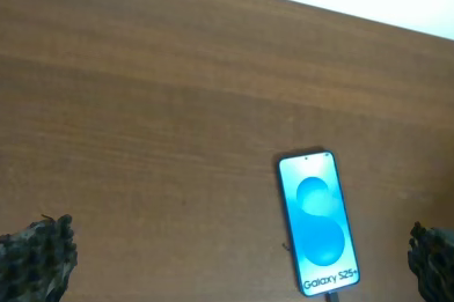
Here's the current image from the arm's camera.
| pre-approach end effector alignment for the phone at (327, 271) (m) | 0.09 to the right; 0.28 down |
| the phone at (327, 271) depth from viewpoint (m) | 0.43 |
